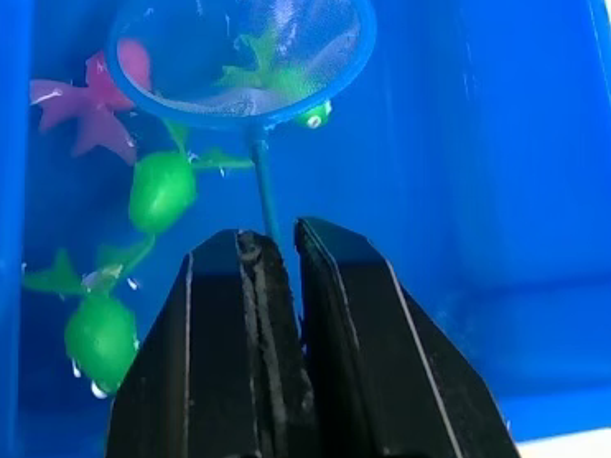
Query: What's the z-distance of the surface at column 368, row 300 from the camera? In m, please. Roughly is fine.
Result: 0.07
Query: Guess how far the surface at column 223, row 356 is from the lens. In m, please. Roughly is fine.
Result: 0.06
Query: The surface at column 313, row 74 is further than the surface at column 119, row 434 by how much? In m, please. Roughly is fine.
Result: 0.12
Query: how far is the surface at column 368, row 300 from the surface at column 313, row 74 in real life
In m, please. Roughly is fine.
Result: 0.12
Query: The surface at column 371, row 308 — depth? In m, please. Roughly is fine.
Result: 0.07
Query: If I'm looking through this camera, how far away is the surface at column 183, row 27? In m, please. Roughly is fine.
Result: 0.18
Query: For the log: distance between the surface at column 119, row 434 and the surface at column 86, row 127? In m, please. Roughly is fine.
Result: 0.14
